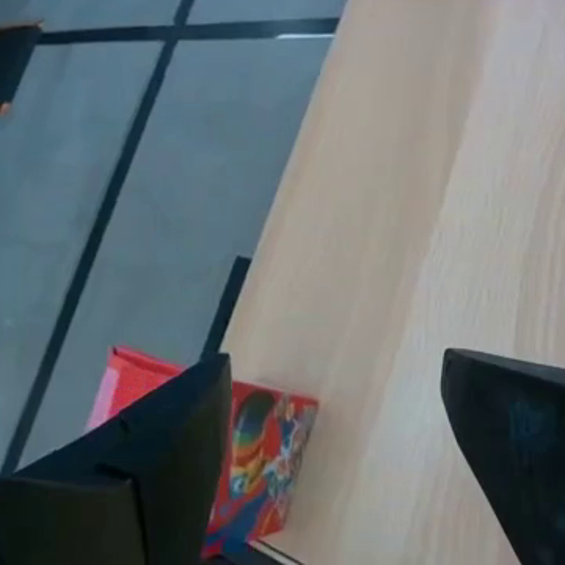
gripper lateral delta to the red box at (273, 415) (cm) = 1.7 to the left
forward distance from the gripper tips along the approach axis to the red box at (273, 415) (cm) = 10.7
